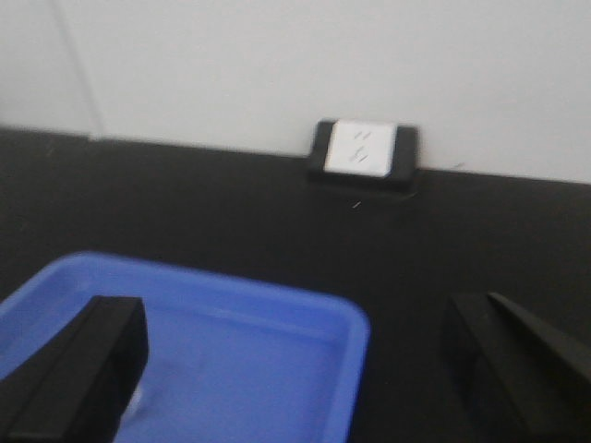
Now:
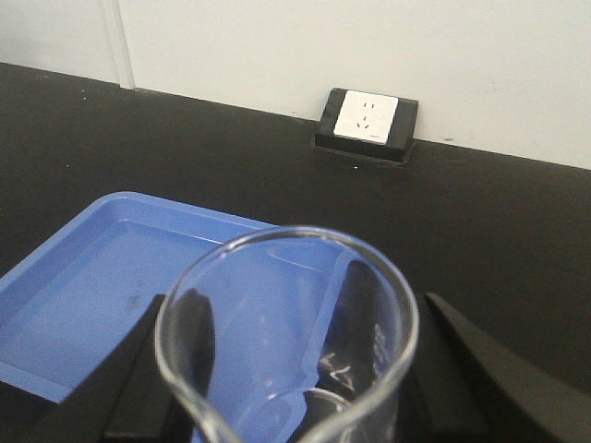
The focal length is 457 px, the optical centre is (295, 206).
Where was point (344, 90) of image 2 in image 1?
[333, 121]
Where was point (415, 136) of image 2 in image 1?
[420, 164]
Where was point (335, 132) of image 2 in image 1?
[327, 168]
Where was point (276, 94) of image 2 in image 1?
[260, 130]
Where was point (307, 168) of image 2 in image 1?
[300, 210]
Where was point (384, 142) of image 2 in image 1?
[385, 175]
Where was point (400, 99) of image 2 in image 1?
[399, 124]
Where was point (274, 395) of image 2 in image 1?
out of view
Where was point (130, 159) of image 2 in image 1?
[94, 214]
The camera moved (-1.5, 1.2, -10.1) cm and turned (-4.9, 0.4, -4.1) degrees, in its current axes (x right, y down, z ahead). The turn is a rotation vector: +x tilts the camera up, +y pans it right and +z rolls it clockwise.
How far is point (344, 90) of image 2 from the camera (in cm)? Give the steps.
Match in image 1: (333, 121)
Lens distortion: small
With the camera's turn undone = (333, 121) rotated by (4.9, -0.4, 4.1) degrees = (338, 83)
Parallax in y = 83 - 90 = -7 px, too small to triangulate
Depth by eye ≈ 76.3 cm
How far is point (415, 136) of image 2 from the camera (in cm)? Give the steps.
Match in image 1: (420, 164)
Lens distortion: small
With the camera's turn undone = (420, 164) rotated by (4.9, -0.4, 4.1) degrees = (422, 133)
Parallax in x = 422 - 415 = 7 px, too small to triangulate
Depth by eye ≈ 77.7 cm
